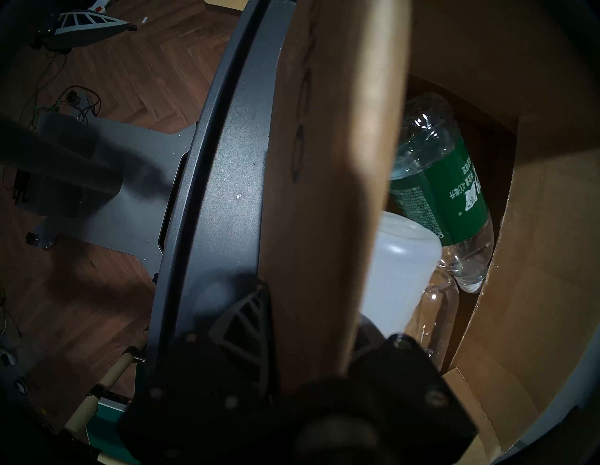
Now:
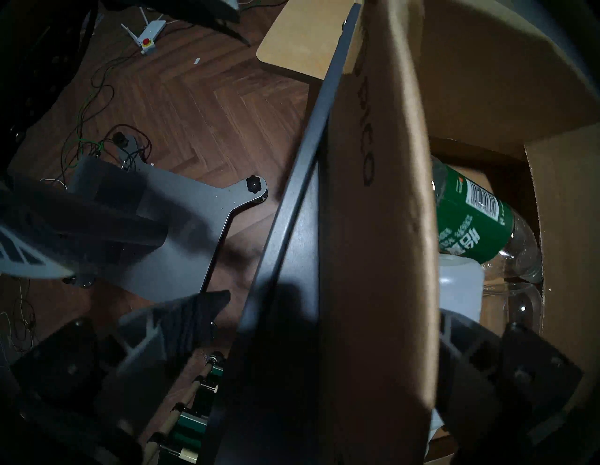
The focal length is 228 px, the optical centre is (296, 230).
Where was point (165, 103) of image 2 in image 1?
[114, 61]
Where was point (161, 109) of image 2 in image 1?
[110, 66]
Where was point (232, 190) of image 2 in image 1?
[182, 135]
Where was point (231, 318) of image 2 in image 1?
hidden
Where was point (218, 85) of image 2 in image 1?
[165, 39]
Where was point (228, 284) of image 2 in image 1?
hidden
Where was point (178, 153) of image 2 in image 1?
[126, 106]
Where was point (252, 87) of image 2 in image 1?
[198, 39]
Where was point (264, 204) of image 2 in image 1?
hidden
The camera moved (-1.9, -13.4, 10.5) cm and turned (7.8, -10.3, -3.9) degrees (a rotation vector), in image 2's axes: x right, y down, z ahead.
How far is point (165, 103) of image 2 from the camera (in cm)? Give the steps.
In image 1: (114, 61)
Lens distortion: too large to triangulate
Depth by eye ≈ 109.6 cm
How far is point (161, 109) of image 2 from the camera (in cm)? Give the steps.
In image 1: (110, 66)
Lens distortion: too large to triangulate
Depth by eye ≈ 109.2 cm
